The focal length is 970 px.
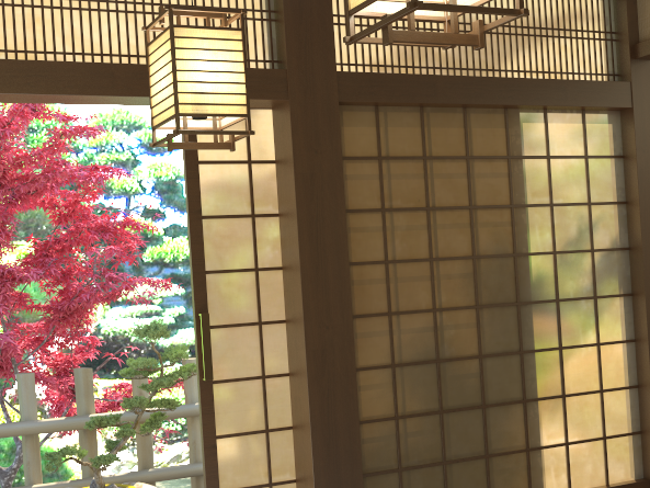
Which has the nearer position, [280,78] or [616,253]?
[280,78]

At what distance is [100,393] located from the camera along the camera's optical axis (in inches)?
405

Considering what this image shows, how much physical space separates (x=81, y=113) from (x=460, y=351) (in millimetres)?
6752

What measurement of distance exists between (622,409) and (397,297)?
1527mm

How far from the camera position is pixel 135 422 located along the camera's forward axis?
6.18m

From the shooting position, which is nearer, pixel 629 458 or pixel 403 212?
pixel 403 212

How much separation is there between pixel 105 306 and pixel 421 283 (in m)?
6.29

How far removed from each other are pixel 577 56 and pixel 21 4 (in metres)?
2.92

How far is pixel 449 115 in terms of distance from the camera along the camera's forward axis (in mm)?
4929

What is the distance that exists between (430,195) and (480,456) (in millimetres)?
1323

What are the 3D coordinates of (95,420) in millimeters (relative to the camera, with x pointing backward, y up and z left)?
(-6075, -1125, 1460)

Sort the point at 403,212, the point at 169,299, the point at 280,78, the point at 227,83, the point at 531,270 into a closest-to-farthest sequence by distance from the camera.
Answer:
the point at 227,83, the point at 280,78, the point at 403,212, the point at 531,270, the point at 169,299

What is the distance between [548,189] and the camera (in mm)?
5188

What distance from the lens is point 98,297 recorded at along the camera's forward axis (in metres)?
7.04

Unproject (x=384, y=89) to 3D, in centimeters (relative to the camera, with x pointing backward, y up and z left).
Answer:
(-465, 73, -28)

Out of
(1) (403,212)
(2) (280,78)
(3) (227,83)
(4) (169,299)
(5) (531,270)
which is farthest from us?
(4) (169,299)

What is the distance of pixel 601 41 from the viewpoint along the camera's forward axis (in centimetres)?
542

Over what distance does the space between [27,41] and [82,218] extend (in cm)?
389

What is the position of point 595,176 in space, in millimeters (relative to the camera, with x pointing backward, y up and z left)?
(-5344, 360, -1444)

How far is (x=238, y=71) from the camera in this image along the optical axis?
8.92ft

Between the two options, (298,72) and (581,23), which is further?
(581,23)

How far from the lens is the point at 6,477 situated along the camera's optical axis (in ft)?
23.5

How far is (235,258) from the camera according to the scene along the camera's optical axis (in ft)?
14.6
